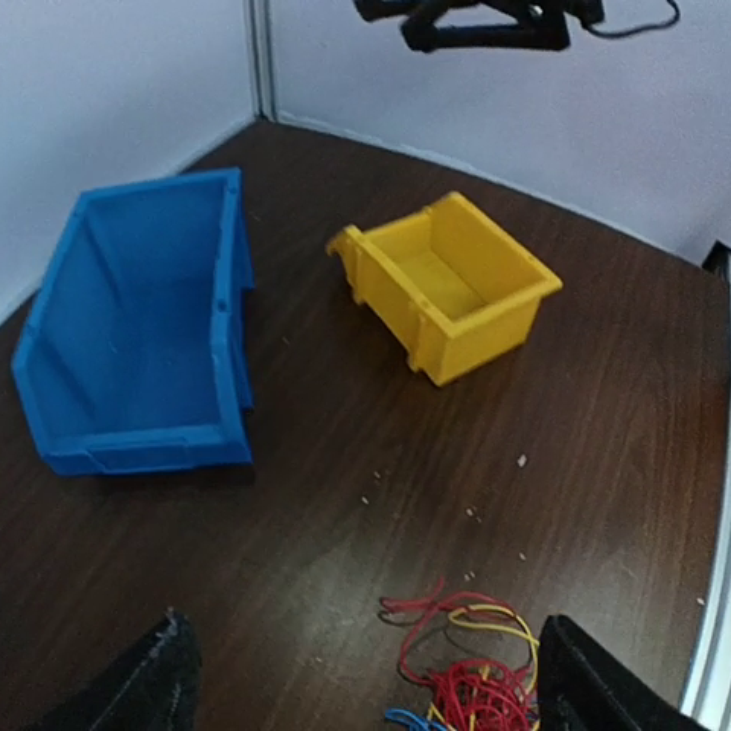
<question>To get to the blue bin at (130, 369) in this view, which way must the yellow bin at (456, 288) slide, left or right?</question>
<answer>left</answer>
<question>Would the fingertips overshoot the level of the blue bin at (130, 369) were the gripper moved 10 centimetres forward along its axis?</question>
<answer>no</answer>
